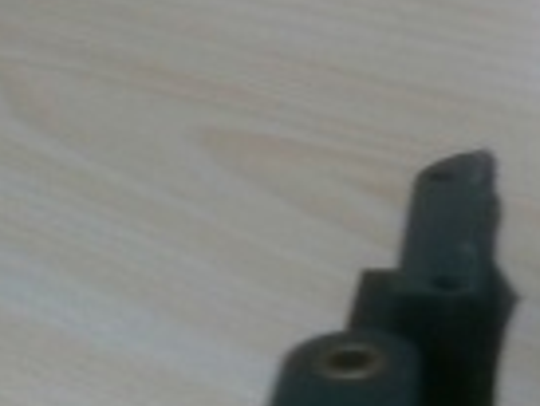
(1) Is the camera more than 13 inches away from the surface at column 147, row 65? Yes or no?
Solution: No
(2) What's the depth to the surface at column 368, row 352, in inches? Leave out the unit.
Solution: 2.8
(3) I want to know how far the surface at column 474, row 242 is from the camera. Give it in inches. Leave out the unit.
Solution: 3.2
